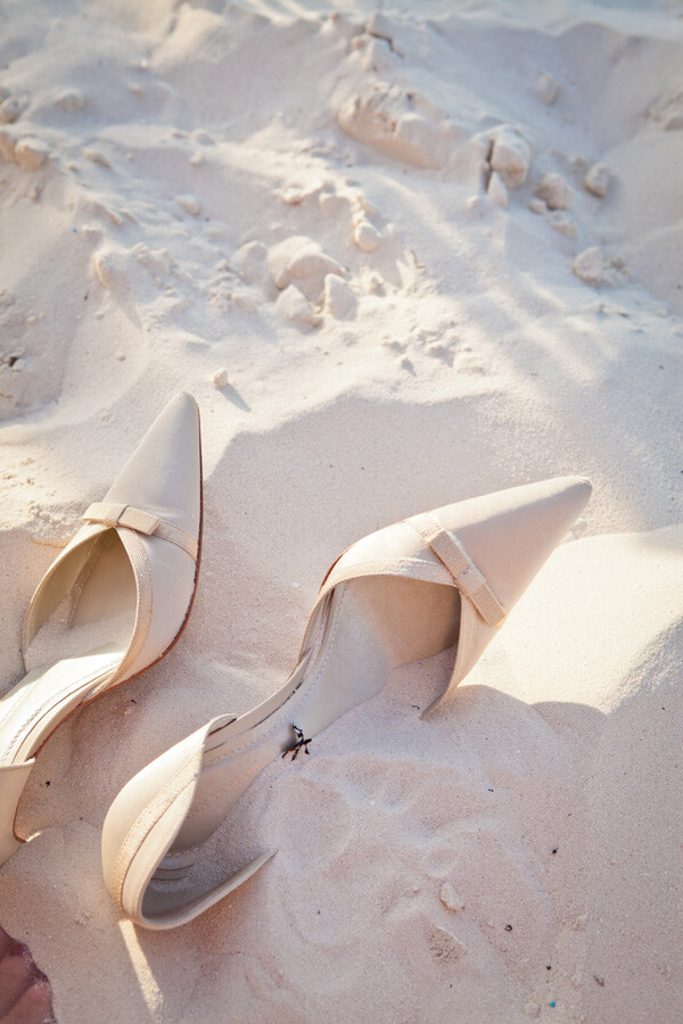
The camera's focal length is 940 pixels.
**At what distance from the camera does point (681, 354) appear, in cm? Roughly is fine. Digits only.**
49

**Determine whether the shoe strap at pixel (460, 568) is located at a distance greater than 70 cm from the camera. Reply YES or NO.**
NO

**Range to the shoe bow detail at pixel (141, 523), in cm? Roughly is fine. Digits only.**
39

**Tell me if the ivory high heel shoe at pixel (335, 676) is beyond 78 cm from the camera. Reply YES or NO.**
NO

